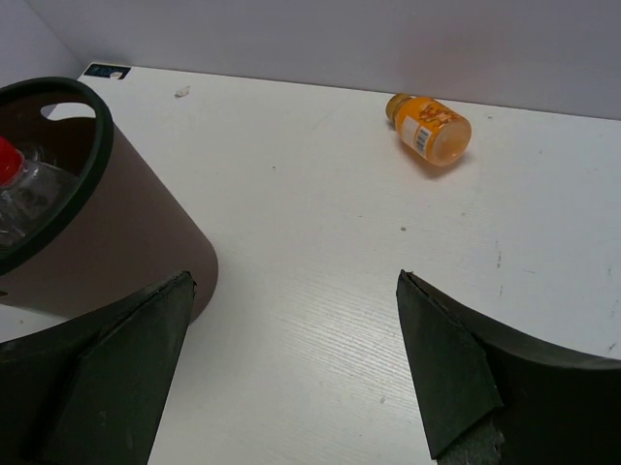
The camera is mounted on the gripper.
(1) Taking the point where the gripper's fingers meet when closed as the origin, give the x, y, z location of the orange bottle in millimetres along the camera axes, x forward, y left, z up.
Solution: (289, -145, 144)
